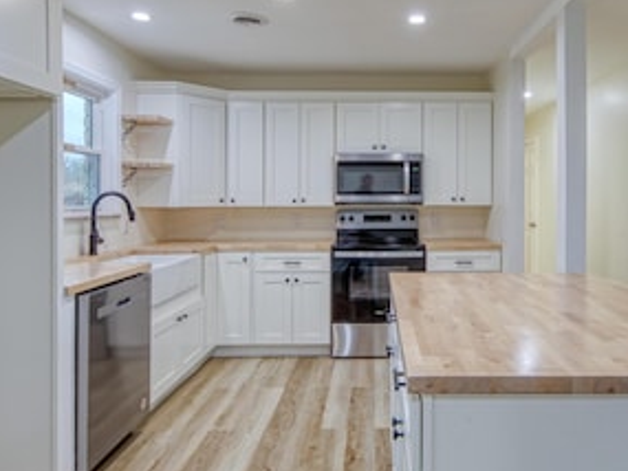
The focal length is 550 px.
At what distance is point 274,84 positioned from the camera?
199 inches

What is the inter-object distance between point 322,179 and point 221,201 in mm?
848

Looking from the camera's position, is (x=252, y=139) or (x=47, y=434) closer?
(x=47, y=434)

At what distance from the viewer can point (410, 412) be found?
1340 mm

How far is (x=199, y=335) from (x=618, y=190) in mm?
3576

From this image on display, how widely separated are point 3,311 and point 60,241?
13.1 inches

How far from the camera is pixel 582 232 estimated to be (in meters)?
2.68

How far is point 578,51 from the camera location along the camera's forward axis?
2710 mm

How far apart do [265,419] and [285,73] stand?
301 cm

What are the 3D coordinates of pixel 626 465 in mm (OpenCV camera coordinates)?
(657, 482, 1070)

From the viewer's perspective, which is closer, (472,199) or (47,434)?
(47,434)

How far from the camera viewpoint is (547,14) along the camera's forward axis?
9.82 ft

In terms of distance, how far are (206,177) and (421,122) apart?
183 cm

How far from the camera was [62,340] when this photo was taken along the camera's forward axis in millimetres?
2445

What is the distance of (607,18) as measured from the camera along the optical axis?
10.1 feet

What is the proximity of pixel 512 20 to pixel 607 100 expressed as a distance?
1948 mm

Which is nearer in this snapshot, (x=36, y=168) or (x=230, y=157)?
(x=36, y=168)

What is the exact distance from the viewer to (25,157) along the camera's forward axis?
237 cm

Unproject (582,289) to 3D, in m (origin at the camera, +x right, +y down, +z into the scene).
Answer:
(1.09, 0.22, 2.08)

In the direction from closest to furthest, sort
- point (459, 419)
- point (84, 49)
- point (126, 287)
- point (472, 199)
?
point (459, 419)
point (126, 287)
point (84, 49)
point (472, 199)

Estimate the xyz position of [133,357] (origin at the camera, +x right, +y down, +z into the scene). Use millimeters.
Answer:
(-851, 603, 3021)

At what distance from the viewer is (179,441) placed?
3.08m

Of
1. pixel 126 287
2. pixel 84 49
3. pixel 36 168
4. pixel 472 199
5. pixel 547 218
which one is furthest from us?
pixel 547 218
